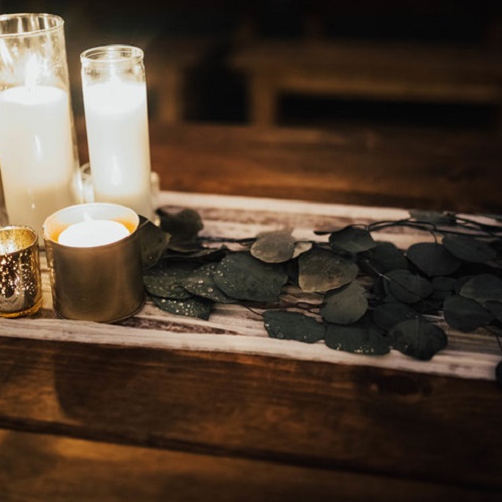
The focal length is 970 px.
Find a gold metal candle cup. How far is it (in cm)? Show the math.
Position in the image: (95, 267)
Endpoints: (82, 205), (105, 321)
Size in pixels = √((105 − 82)² + (321 − 205)²) = 118 px
Real size ≈ 8.9 cm
Depth = focal length × real size / size in pixels = 970 × 8.9 / 118 = 73.2 cm
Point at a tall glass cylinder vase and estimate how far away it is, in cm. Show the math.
Position in the image: (26, 114)
Endpoints: (12, 14), (40, 229)
Size in pixels = √((40 − 12)² + (229 − 14)²) = 217 px
Real size ≈ 18.0 cm
Depth = focal length × real size / size in pixels = 970 × 18.0 / 217 = 80.5 cm
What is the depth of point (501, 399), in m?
0.671
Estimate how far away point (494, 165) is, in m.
1.025
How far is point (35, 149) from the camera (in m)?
0.802
